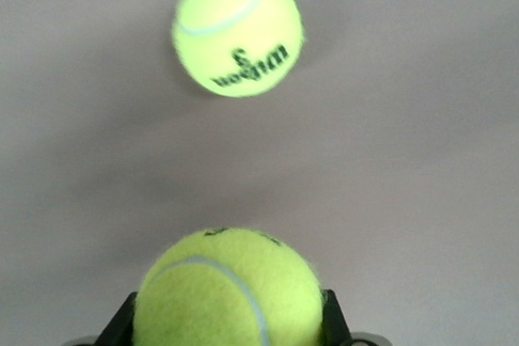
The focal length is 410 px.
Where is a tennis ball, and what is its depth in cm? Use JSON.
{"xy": [229, 315], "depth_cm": 11.1}
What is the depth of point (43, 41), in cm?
24.6
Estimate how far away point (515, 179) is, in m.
0.308
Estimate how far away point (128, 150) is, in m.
0.278
